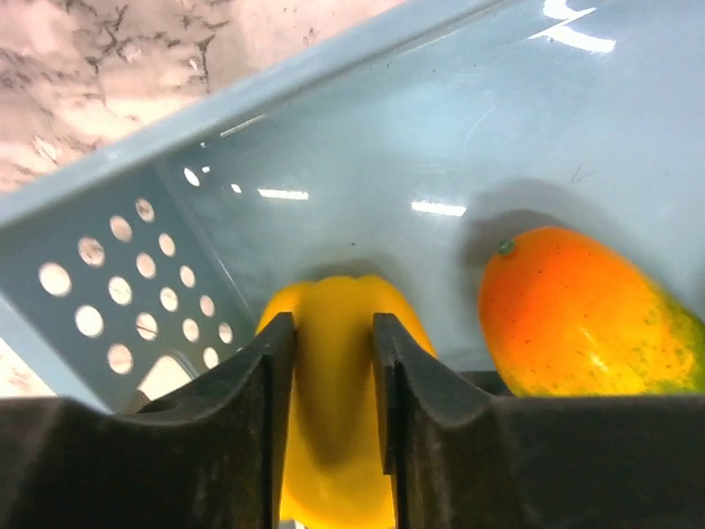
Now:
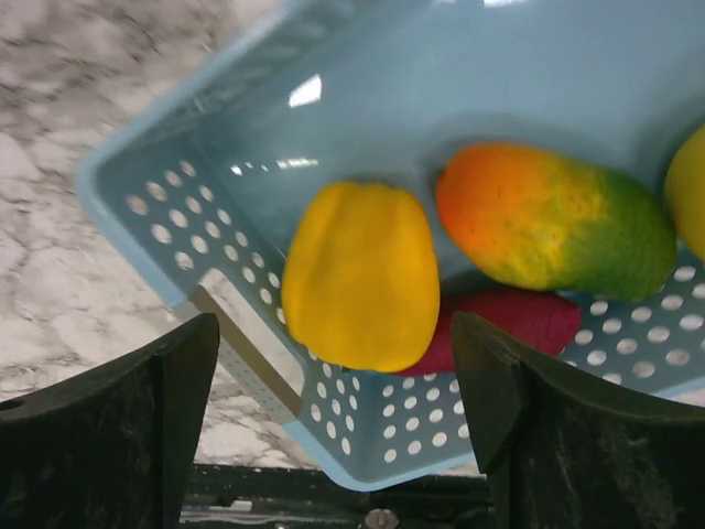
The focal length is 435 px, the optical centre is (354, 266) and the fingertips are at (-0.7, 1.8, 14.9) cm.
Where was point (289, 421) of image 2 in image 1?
out of view
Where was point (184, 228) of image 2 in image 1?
[126, 305]
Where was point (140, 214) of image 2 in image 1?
[55, 293]
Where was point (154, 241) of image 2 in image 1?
[77, 335]
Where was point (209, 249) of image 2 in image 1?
[160, 331]
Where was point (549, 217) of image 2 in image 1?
[631, 363]
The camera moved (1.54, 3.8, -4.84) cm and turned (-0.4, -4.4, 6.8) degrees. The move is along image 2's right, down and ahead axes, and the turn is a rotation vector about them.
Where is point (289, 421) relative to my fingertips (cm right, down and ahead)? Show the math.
Match in image 1: out of view, so can't triangulate
Depth ≈ 21.1 cm
Right of the camera = (x − centre x) × depth / focal length = (289 − 354) × 21.1 / 435 = -3.2 cm
Down from the camera = (y − centre y) × depth / focal length = (421 − 266) × 21.1 / 435 = 7.5 cm
From the fingertips = (right, down, depth) − fingertips = (-3.2, 7.5, 21.1) − (-0.7, 1.8, 14.9) = (-2.5, 5.7, 6.2) cm
Between the fingers? no
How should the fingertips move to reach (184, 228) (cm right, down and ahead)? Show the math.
Match in image 1: (126, 305)
Lens distortion: small
Without the rotation = (126, 305) rotated by (0.4, 4.4, -6.8) degrees = (173, 324)
Disparity in y = 324 − 228 = 96 px
Pixels from centre = 324 − 266 = 58 px
Depth = (focal length × move down − pixels from centre × move ahead) / disparity = (435 × 3.8 − 58 × (-4.84)) / 96 = (1653 − (-280.72)) / 96 = 1933.72 / 96 = 20.1 cm
Right of the camera = (x − centre x) × depth / focal length = (184 − 354) × 20.1 / 435 = -7.9 cm
Down from the camera = (y − centre y) × depth / focal length = (228 − 266) × 20.1 / 435 = -1.8 cm
From the fingertips = (right, down, depth) − fingertips = (-7.9, -1.8, 20.1) − (-0.7, 1.8, 14.9) = (-7.2, -3.6, 5.2) cm
Between the fingers? no
